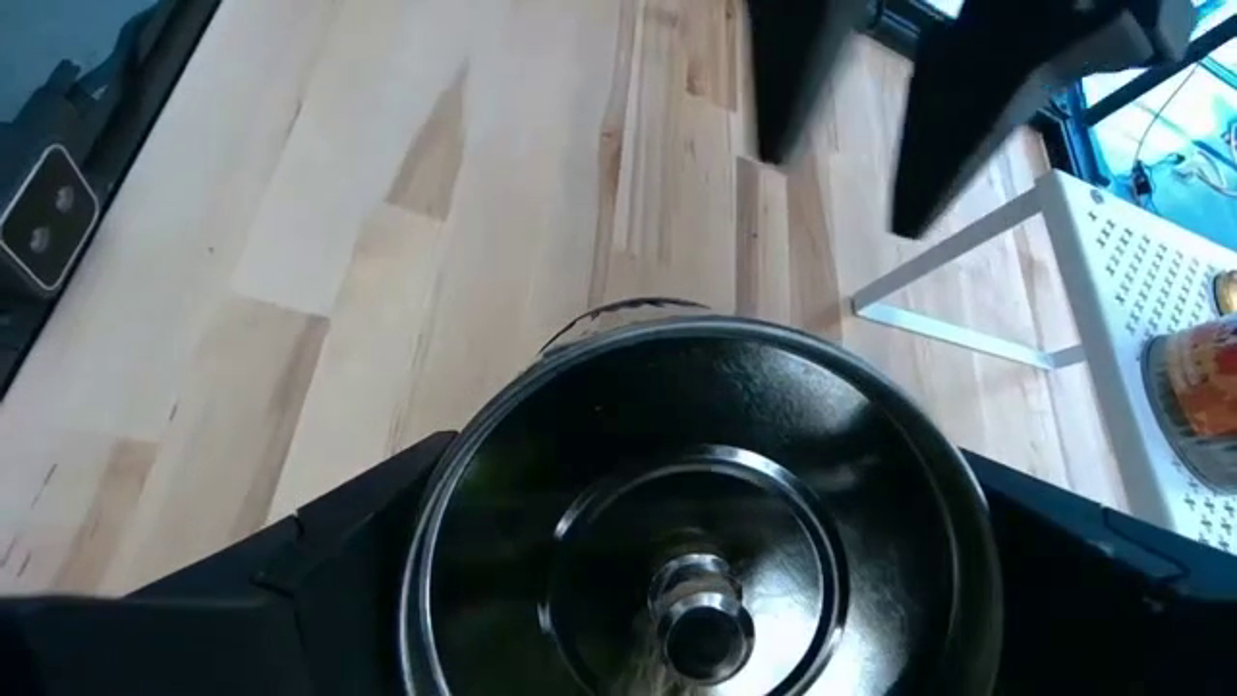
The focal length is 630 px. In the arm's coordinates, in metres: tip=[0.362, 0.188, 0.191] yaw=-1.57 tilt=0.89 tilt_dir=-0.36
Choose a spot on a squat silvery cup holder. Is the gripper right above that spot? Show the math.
Squat silvery cup holder: pixel (706, 511)
Where the gripper would land: (691, 453)
Error right in the picture ≈ -0.012 m (measured parallel to the ground, though from here the point appears right of the landing spot)
Error up in the picture ≈ -0.016 m
Picture right, in the arm's axes = (cos(yaw), sin(yaw)) = (cos(-1.57), sin(-1.57)) = (0.001, -1.000)
Picture up, in the arm's axes = (-sin(yaw), cos(yaw)) = (1.000, 0.001)
Move = error right · picture right + error up · picture up = -0.012 · (0.001, -1.000) + (-0.016) · (1.000, 0.001) = (-0.016, 0.012) m
Target = tip + move = (0.362, 0.188) + (-0.016, 0.012) = (0.346, 0.200) m
Length of the move = √((-0.016)² + 0.012²) = 0.02000 m
Lined up (within 0.02 m)? 0.02000 ≥ 0.02, so no
